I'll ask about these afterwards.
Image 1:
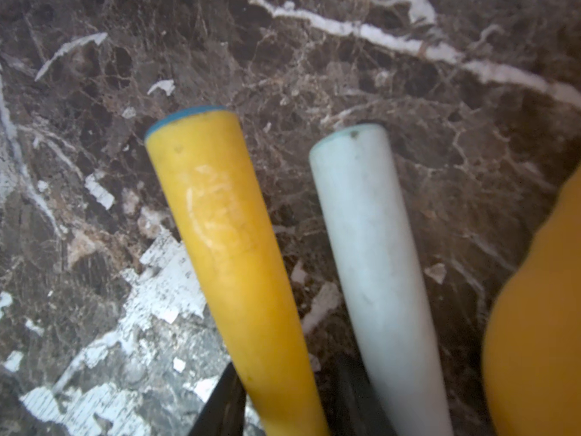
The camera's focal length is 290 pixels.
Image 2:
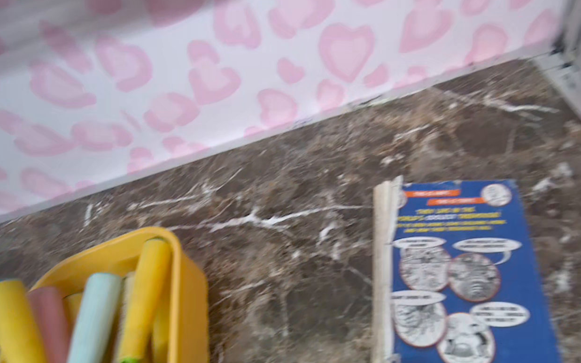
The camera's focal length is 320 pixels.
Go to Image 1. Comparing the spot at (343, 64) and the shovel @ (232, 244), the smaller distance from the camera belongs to the shovel @ (232, 244).
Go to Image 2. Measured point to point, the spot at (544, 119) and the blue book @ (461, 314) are 0.241 meters apart.
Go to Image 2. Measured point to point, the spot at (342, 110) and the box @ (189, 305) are 0.298 meters apart.
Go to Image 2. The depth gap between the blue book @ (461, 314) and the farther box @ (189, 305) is 0.076 meters.
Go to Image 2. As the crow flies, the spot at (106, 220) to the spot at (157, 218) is 0.083 meters.
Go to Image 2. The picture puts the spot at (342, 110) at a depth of 0.446 meters.
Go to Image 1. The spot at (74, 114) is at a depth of 0.131 meters.
